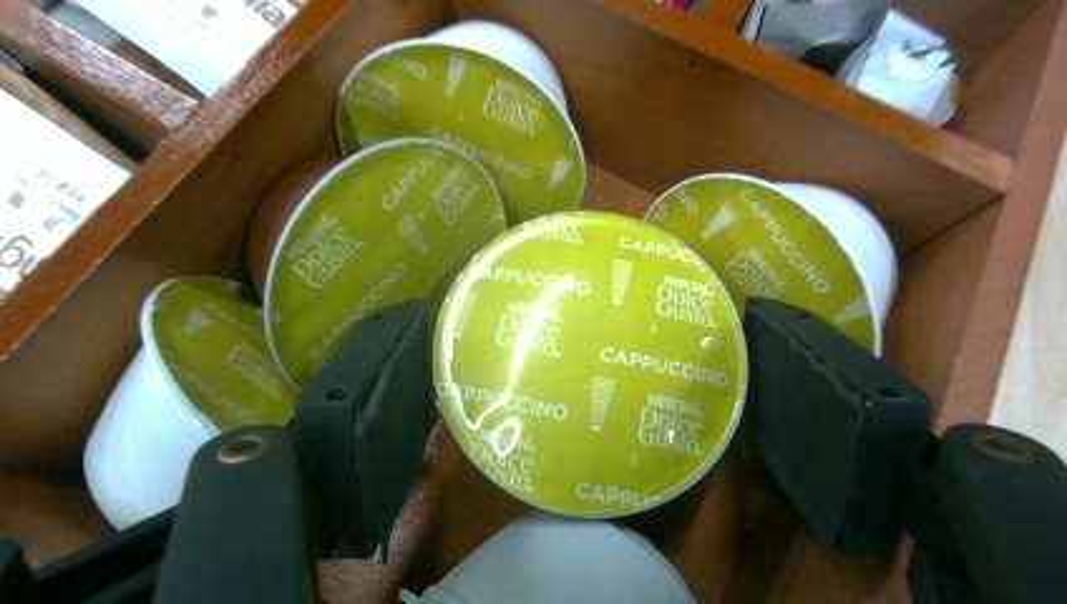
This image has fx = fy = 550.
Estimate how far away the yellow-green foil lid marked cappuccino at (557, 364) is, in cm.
8.3
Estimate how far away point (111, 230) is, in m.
0.08
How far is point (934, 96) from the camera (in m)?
0.12
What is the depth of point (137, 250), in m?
0.09
